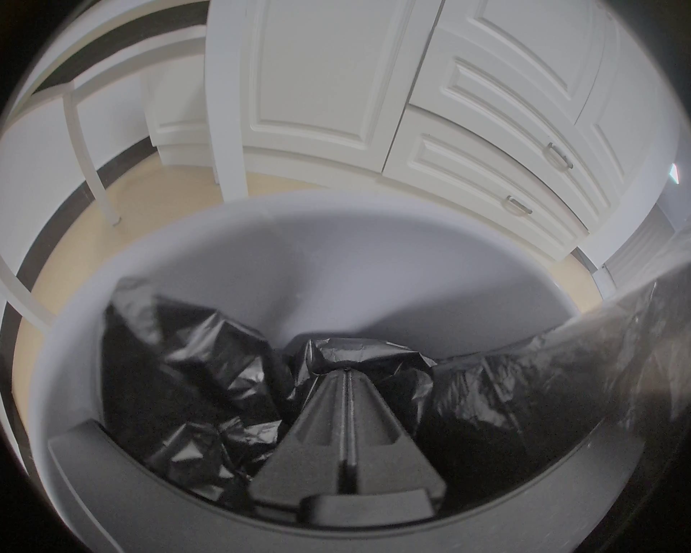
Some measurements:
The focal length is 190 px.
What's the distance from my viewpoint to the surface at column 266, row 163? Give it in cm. 45.3 cm
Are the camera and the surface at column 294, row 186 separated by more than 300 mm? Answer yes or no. yes
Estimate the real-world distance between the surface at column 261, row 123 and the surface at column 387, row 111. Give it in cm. 30.3 cm
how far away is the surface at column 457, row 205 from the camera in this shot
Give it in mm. 454 mm
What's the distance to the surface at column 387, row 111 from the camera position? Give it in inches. 12.2 in
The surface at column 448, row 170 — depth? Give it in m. 0.382 m
